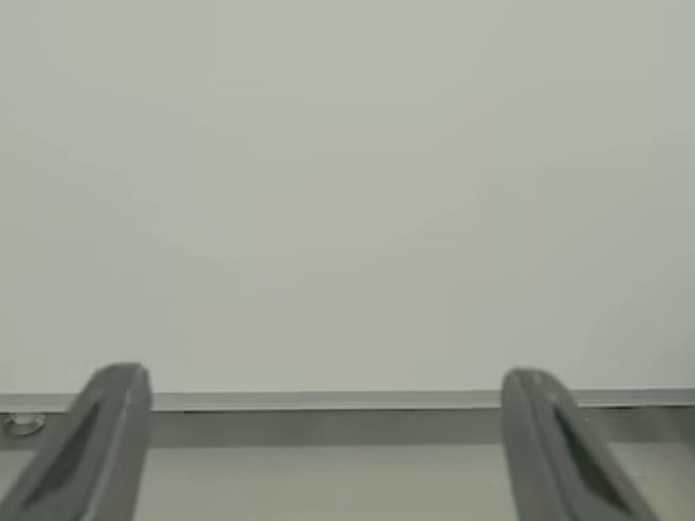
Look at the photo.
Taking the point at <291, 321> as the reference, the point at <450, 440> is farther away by 5 in.
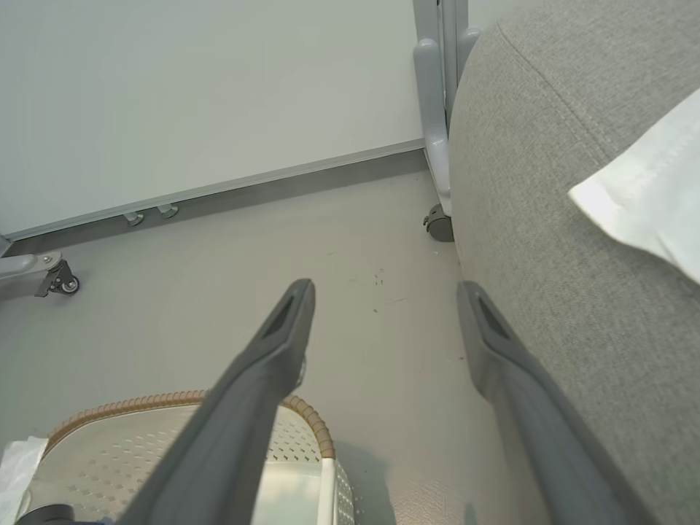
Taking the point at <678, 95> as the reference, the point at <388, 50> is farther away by 17 in.
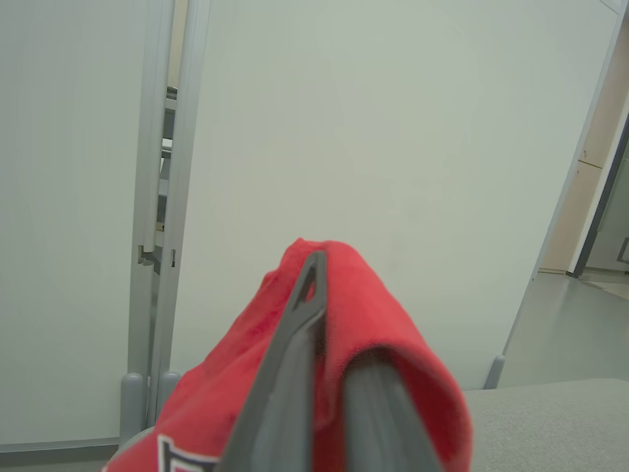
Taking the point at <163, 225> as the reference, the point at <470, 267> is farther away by 10 in.
